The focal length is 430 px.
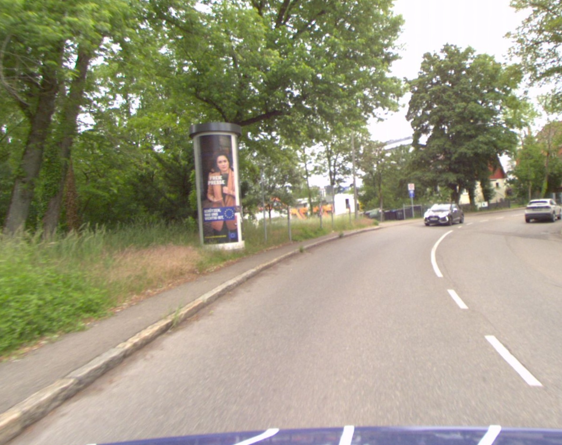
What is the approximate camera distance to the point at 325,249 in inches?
638

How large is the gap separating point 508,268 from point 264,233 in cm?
946

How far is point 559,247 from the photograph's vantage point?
13.9m

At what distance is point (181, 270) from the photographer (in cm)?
968

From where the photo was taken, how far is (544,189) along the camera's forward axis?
4698 centimetres

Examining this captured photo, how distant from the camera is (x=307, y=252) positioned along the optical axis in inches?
589

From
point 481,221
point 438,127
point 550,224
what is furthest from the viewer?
point 438,127

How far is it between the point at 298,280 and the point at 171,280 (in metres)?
2.65

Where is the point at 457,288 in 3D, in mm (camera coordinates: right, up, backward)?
(3551, -1315, -8150)

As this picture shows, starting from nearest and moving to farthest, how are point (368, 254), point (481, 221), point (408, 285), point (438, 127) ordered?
point (408, 285), point (368, 254), point (481, 221), point (438, 127)

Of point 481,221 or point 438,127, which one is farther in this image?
point 438,127

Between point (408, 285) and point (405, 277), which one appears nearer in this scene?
point (408, 285)

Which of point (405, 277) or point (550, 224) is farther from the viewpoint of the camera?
point (550, 224)

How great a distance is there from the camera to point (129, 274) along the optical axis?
8.82 meters

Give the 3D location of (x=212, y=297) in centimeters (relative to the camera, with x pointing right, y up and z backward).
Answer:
(-110, -129, -784)

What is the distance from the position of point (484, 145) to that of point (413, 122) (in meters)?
7.48

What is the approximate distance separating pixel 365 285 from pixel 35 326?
573 centimetres

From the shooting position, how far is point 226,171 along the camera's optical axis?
1367 centimetres

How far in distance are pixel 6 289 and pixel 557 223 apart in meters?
26.4

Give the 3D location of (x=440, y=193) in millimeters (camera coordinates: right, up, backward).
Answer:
(16842, 3054, -42723)

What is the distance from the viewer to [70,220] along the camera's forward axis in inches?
813

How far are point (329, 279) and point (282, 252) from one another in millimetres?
4951

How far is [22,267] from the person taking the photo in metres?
6.33
